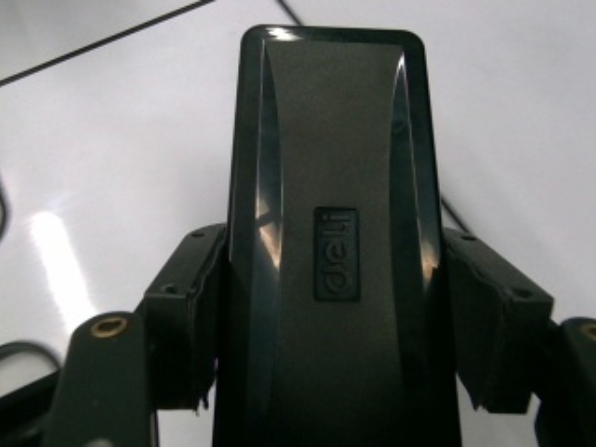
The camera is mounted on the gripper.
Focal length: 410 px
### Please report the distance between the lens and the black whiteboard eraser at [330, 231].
I'd say 7.8 centimetres.

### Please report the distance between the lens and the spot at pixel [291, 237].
I'd say 7.8 centimetres.

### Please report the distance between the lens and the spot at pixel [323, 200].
I'd say 8.1 centimetres.

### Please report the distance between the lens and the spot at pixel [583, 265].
I'd say 16.7 centimetres.

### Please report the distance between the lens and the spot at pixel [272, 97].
I'd say 8.7 centimetres.

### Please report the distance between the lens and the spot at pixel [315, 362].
I'd say 7.2 centimetres.

